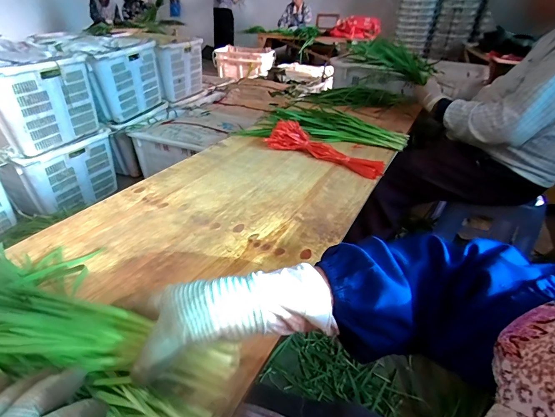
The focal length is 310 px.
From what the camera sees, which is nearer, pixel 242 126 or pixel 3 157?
pixel 3 157

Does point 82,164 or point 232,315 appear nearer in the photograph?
point 232,315

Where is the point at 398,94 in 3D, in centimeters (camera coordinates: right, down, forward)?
(55.5, -52.4, 143.2)

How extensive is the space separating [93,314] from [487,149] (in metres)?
1.09

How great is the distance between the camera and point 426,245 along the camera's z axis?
0.29 m

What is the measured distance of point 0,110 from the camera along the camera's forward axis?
125.7cm

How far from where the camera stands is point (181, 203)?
0.63 m

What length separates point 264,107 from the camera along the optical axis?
7.341 ft

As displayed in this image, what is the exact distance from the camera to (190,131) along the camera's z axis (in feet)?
5.50

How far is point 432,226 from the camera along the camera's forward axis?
58.06 inches

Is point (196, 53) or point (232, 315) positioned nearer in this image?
point (232, 315)

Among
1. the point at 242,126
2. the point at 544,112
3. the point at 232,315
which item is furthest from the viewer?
the point at 242,126

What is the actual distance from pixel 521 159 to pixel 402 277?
37.70 inches

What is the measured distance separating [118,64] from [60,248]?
59.88 inches

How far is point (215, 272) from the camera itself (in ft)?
1.57

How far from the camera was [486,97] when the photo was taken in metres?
0.95

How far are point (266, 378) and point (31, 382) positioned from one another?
2.720 feet

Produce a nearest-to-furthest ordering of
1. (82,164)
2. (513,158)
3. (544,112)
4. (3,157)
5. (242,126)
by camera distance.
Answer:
(544,112) < (513,158) < (3,157) < (82,164) < (242,126)

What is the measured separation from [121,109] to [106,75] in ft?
0.68

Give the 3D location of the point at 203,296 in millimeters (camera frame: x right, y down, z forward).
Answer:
(-60, 72, 256)

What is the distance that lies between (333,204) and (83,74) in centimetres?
156.4

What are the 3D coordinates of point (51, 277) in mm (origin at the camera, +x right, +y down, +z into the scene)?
(-328, 99, 451)

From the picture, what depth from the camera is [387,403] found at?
0.91 m
